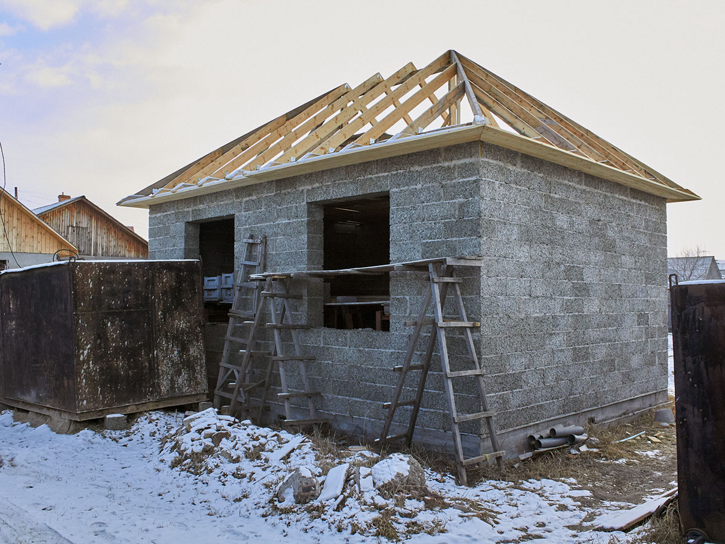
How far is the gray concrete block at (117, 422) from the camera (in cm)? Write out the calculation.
Endpoints: (103, 421), (127, 421)
Physical size ≈ 29.8 cm
Apparent size = 127 - 103 = 24 px
Focal length ≈ 610 px
Distance = focal length · physical size / apparent size = 610 · 29.8 / 24 = 757.4 cm
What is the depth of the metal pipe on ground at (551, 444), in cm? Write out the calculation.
Endpoints: (534, 445), (568, 440)
Physical size ≈ 38.3 cm
Apparent size = √((568 - 534)² + (445 - 440)²) = 34 px
Distance = focal length · physical size / apparent size = 610 · 38.3 / 34 = 687.1 cm
